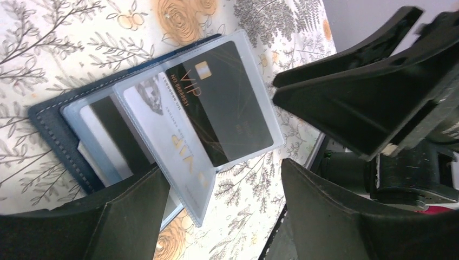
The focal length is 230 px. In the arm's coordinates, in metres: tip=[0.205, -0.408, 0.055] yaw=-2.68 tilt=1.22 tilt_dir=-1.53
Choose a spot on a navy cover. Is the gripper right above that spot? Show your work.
Navy cover: at (51, 129)
Where the gripper would land: (203, 162)
Error right in the image ≈ -0.085 m
Error up in the image ≈ 0.015 m
Image right, in the arm's axes = (cos(yaw), sin(yaw)) = (cos(-2.68), sin(-2.68)) = (-0.895, -0.445)
Image up, in the arm's axes = (-sin(yaw), cos(yaw)) = (0.445, -0.895)
Move = error right * image right + error up * image up = -0.085 * (-0.895, -0.445) + 0.015 * (0.445, -0.895) = (0.083, 0.024) m
Target = tip + move = (0.205, -0.408) + (0.083, 0.024) = (0.288, -0.384) m
Length of the move = sqrt(0.083^2 + 0.024^2) = 0.086 m
Lined up (within 0.02 m)? 0.086 >= 0.02, so no
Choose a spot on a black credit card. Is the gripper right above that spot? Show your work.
Black credit card: at (230, 108)
Where the gripper would land: (203, 162)
Error right in the image ≈ 0.010 m
Error up in the image ≈ 0.038 m
Image right, in the arm's axes = (cos(yaw), sin(yaw)) = (cos(-2.68), sin(-2.68)) = (-0.895, -0.445)
Image up, in the arm's axes = (-sin(yaw), cos(yaw)) = (0.445, -0.895)
Move = error right * image right + error up * image up = 0.010 * (-0.895, -0.445) + 0.038 * (0.445, -0.895) = (0.008, -0.038) m
Target = tip + move = (0.205, -0.408) + (0.008, -0.038) = (0.213, -0.446) m
Length of the move = sqrt(0.008^2 + (-0.038)^2) = 0.039 m
Lined up (within 0.02 m)? 0.039 >= 0.02, so no
